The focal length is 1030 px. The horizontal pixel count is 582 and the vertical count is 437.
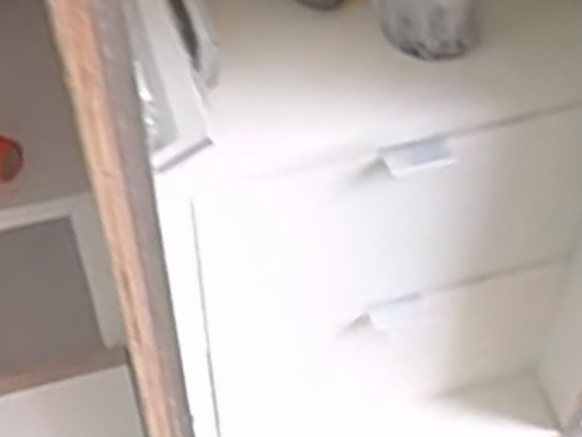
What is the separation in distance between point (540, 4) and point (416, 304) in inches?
10.94

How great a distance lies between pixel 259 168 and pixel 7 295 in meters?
0.328

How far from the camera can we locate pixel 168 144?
68.9 centimetres

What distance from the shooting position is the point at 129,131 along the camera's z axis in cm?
55.8

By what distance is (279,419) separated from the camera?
3.212ft

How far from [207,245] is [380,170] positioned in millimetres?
142

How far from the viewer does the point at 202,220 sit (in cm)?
76.2

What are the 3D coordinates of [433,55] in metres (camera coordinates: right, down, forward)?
(0.106, -0.121, 0.777)

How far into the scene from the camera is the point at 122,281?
67.4 centimetres

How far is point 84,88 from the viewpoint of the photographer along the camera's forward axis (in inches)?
20.55

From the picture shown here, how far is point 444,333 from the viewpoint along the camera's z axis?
0.979 m

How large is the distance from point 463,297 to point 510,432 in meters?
0.216

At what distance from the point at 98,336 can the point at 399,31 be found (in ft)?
1.257

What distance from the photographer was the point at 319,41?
2.617 ft

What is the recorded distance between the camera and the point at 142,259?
0.654m

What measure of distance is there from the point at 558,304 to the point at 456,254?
16.6cm

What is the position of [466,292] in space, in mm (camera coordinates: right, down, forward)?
(151, 63, 937)

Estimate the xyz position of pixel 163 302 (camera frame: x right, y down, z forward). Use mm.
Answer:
(-86, 56, 698)
